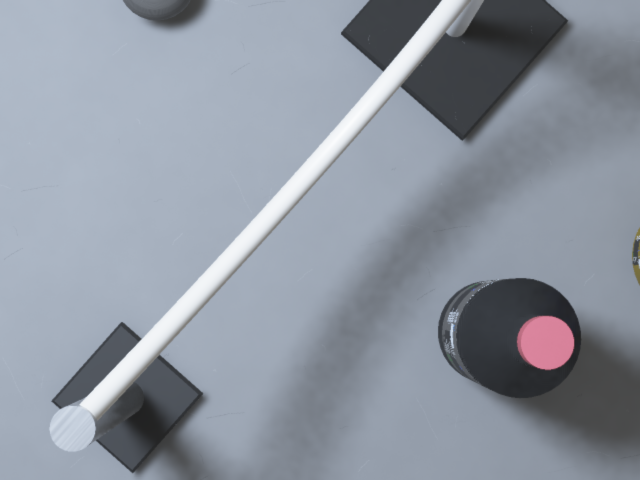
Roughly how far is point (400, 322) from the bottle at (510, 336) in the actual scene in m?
0.26 meters
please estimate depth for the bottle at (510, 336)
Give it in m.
1.01 meters
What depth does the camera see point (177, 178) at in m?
1.26 meters
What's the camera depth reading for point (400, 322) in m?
1.26 meters
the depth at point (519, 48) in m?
1.25 meters
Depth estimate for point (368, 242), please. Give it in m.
1.26 meters
